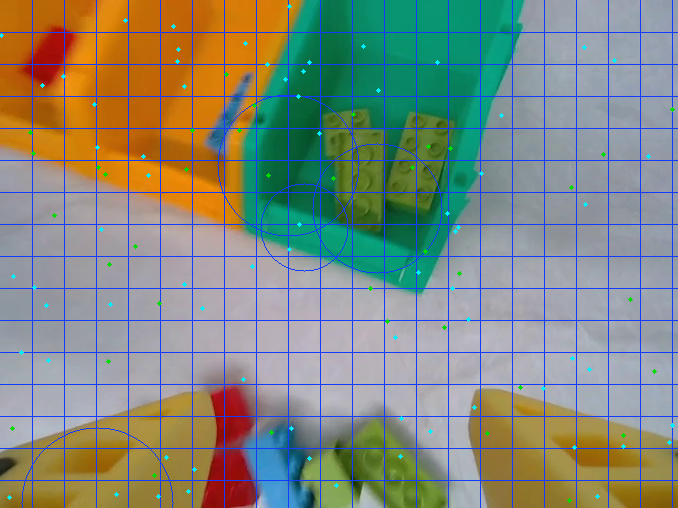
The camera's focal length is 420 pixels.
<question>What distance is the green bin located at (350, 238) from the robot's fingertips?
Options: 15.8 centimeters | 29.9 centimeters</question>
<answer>15.8 centimeters</answer>
